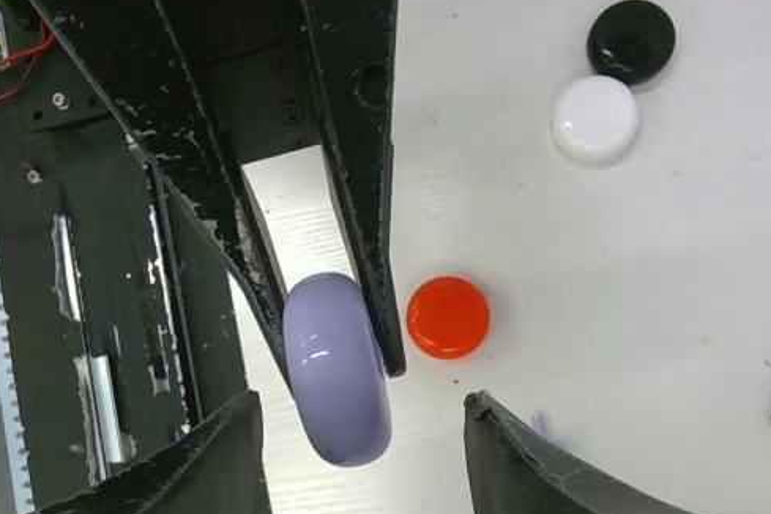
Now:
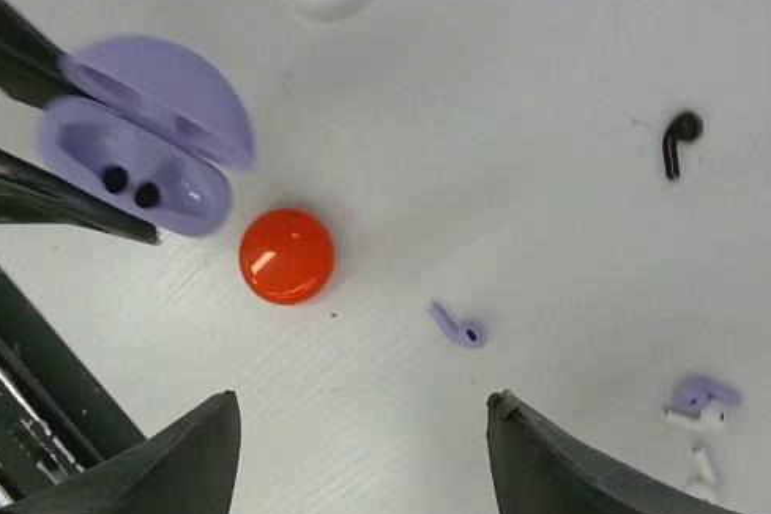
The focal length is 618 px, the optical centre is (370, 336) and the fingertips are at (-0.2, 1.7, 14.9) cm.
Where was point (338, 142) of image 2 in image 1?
[531, 254]
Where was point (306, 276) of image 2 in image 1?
[453, 341]
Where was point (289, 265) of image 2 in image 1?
[444, 325]
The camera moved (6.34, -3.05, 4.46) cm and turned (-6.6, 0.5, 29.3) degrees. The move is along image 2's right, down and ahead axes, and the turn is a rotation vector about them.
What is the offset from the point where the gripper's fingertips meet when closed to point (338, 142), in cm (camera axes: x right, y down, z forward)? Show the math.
Same point in image 1: (531, 254)
Lens distortion: small
Without the rotation = (531, 254) rotated by (6.6, -0.5, -29.3) degrees = (450, 114)
Disparity in x = 450 - 338 = 112 px
Pixels from centre = 450 - 370 = 80 px
Depth = (focal length × move right - pixels from centre × move ahead) / disparity = (618 × 6.34 - 80 × 4.46) / 112 = (3918.12 - 356.8) / 112 = 3561.32 / 112 = 31.8 cm
Right of the camera = (x - centre x) × depth / focal length = (338 - 370) × 31.8 / 618 = -1.6 cm
Down from the camera = (y - centre y) × depth / focal length = (142 - 336) × 31.8 / 618 = -10.0 cm
Offset = (right, down, depth) - fingertips = (-1.6, -10.0, 31.8) - (-0.2, 1.7, 14.9) = (-1.4, -11.7, 16.9) cm
Would closing now pinch that exact spot? no
